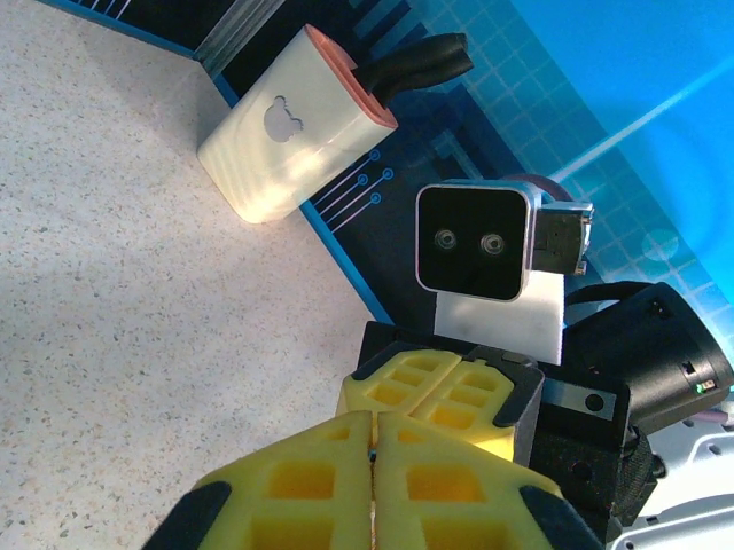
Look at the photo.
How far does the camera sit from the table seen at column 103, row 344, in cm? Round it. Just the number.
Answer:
31
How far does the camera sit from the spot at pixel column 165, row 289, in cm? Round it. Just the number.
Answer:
39
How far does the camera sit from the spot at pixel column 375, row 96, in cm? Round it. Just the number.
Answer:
54
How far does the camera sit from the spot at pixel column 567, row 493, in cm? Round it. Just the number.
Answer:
15
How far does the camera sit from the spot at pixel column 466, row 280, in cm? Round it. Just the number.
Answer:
17
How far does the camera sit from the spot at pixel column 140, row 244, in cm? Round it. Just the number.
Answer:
39
